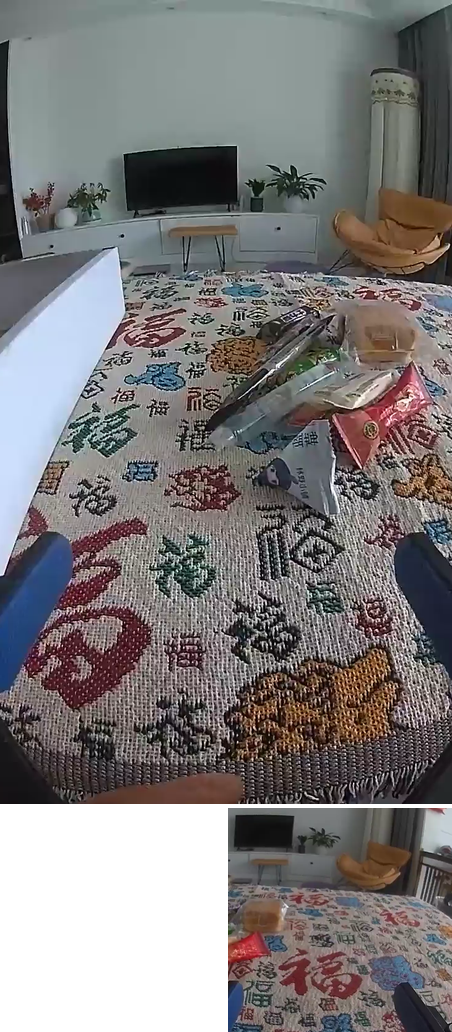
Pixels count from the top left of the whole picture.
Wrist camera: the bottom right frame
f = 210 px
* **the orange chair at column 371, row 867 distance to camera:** 2.42 m.
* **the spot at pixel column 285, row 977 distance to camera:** 0.28 m.
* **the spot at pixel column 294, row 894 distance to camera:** 0.64 m.
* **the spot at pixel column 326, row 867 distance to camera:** 2.87 m.
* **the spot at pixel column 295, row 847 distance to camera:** 2.88 m.
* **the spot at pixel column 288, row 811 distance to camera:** 2.67 m.
